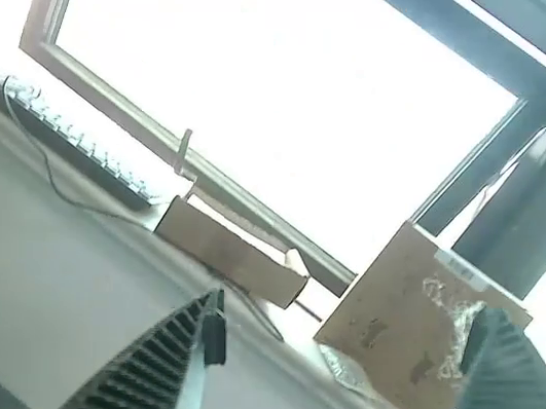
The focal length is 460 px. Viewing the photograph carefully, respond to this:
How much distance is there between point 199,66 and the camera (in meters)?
0.869

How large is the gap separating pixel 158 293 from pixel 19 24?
2.203 feet

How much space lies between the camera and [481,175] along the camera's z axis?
0.790 metres

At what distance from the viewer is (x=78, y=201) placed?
53.4cm

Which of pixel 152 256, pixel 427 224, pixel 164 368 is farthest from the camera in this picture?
pixel 427 224

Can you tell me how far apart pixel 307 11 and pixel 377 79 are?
17.2 centimetres

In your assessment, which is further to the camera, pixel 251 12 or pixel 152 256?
pixel 251 12

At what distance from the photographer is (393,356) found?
0.570m

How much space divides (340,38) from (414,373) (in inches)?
22.03

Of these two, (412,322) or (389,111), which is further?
(389,111)

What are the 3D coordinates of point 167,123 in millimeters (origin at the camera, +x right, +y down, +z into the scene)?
(-202, -154, 887)

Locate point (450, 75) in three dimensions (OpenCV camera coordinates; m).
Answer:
(0.301, -0.219, 0.795)

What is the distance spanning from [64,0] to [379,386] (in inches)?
34.65

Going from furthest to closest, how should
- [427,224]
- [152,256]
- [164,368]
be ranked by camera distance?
[427,224], [152,256], [164,368]

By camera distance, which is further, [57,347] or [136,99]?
[136,99]

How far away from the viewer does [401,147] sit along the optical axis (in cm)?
82.2

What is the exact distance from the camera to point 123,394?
0.279 feet

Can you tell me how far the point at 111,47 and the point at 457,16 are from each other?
622mm

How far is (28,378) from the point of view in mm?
555

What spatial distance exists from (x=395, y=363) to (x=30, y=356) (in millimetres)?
442

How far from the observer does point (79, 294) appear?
0.546 meters

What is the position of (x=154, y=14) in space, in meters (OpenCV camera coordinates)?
(-0.222, -0.356, 0.875)

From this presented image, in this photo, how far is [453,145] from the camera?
2.646 ft
